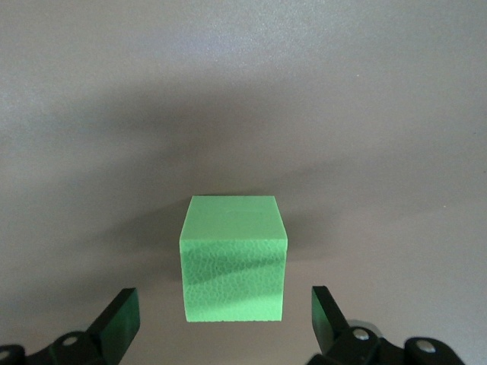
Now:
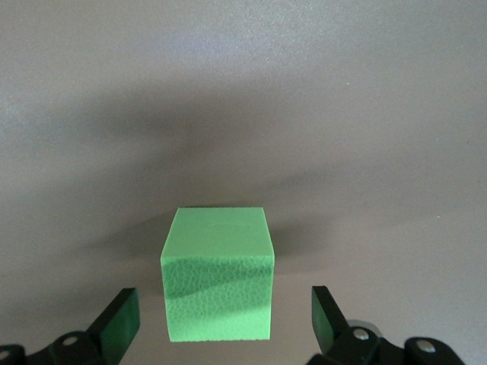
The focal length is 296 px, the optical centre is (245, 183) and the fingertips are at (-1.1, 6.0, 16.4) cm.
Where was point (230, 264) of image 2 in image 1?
[245, 246]
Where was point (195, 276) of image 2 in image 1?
[212, 258]
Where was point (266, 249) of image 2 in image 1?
[279, 234]
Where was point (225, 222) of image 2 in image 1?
[239, 209]
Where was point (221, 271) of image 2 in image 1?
[236, 254]
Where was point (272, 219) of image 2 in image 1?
[283, 207]
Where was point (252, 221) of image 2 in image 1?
[264, 208]
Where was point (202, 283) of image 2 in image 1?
[218, 265]
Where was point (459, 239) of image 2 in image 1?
[465, 228]
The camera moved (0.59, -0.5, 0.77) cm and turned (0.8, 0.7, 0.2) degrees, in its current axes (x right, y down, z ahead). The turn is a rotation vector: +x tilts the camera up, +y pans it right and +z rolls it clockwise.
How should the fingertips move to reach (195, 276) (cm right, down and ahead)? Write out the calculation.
In image 1: (212, 258)
Lens distortion: small
Corrected for the turn = (212, 258) rotated by (-0.8, -0.7, -0.2) degrees = (208, 263)
Shift in x = 208 − 195 = 13 px
Pixels from centre = 208 − 245 = -37 px
Depth = (focal length × move right − pixels from centre × move ahead) / shift = (296 × 0.59 − (-37) × 0.77) / 13 = (174.64 − (-28.49)) / 13 = 203.13 / 13 = 15.6 cm
Right of the camera = (x − centre x) × depth / focal length = (195 − 245) × 15.6 / 296 = -2.6 cm
Down from the camera = (y − centre y) × depth / focal length = (276 − 183) × 15.6 / 296 = 4.9 cm
From the fingertips = (right, down, depth) − fingertips = (-2.6, 4.9, 15.6) − (-1.1, 6.0, 16.4) = (-1.5, -1.1, -0.8) cm
Between the fingers? maybe
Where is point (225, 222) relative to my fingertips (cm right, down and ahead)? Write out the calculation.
In image 1: (239, 209)
Lens distortion: small
Corrected for the turn = (239, 209) rotated by (-0.8, -0.7, -0.2) degrees = (235, 213)
Shift in x = 235 − 225 = 10 px
Pixels from centre = 235 − 245 = -10 px
Depth = (focal length × move right − pixels from centre × move ahead) / shift = (296 × 0.59 − (-10) × 0.77) / 10 = (174.64 − (-7.7)) / 10 = 182.34 / 10 = 18.2 cm
Right of the camera = (x − centre x) × depth / focal length = (225 − 245) × 18.2 / 296 = -1.2 cm
Down from the camera = (y − centre y) × depth / focal length = (222 − 183) × 18.2 / 296 = 2.4 cm
From the fingertips = (right, down, depth) − fingertips = (-1.2, 2.4, 18.2) − (-1.1, 6.0, 16.4) = (-0.1, -3.6, 1.8) cm
Between the fingers? no
